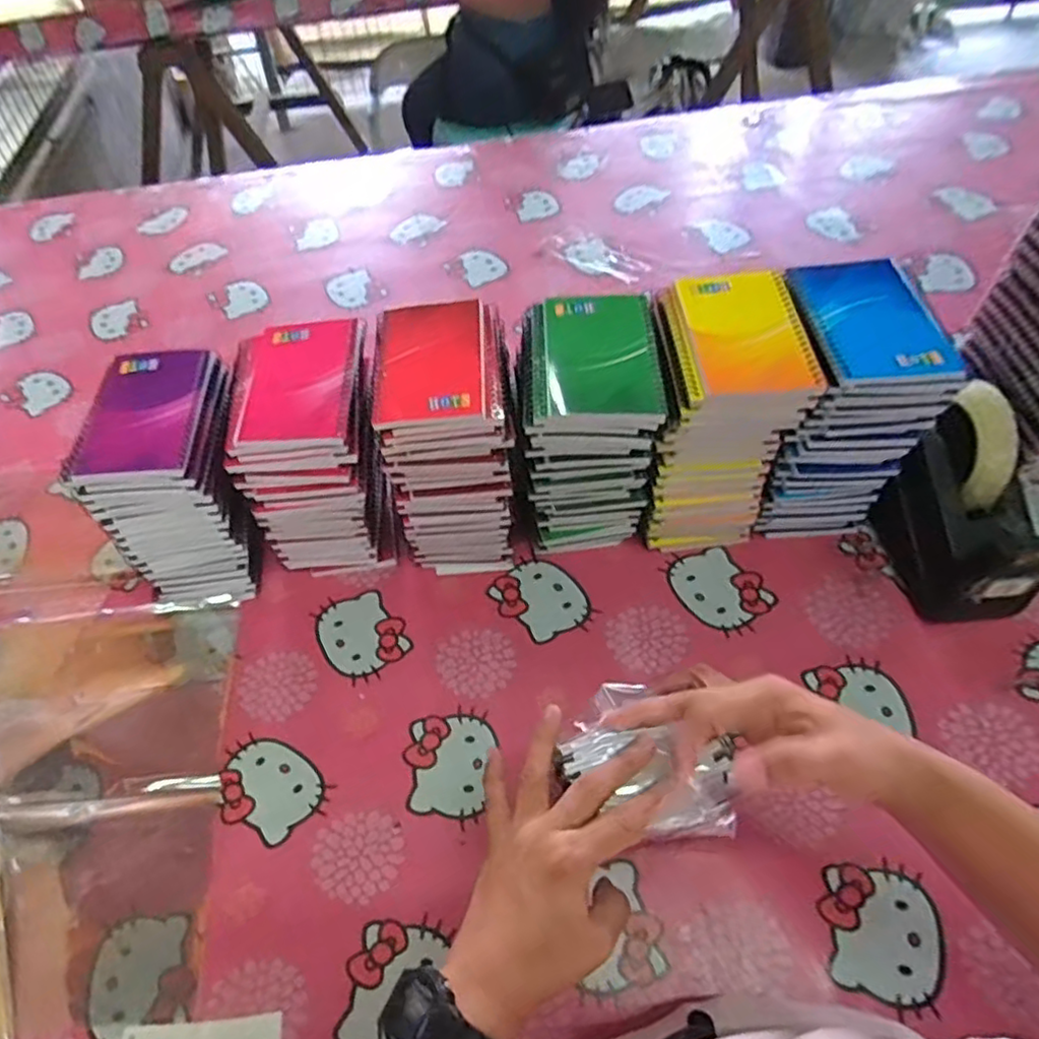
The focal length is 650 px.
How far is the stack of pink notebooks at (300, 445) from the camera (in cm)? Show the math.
Endpoints: (285, 325), (321, 572)
True size ≈ 22.0 cm
Size in the image = √((321 − 285)² + (572 − 325)²) = 250 px
Depth = focal length × true size ÷ size in the image = 650 × 22.0 ÷ 250 = 57.2 cm
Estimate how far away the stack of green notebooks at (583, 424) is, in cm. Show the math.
Endpoints: (583, 296), (606, 546)
True size ≈ 21.5 cm
Size in the image = √((606 − 583)² + (546 − 296)²) = 251 px
Depth = focal length × true size ÷ size in the image = 650 × 21.5 ÷ 251 = 55.7 cm
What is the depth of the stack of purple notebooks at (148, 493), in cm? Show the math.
Endpoints: (166, 350), (166, 604)
True size ≈ 22.1 cm
Size in the image = 604 − 350 = 254 px
Depth = focal length × true size ÷ size in the image = 650 × 22.1 ÷ 254 = 56.6 cm
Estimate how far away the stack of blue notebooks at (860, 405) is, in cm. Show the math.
Endpoints: (872, 260), (839, 533)
True size ≈ 23.3 cm
Size in the image = √((872 − 839)² + (533 − 260)²) = 275 px
Depth = focal length × true size ÷ size in the image = 650 × 23.3 ÷ 275 = 55.1 cm
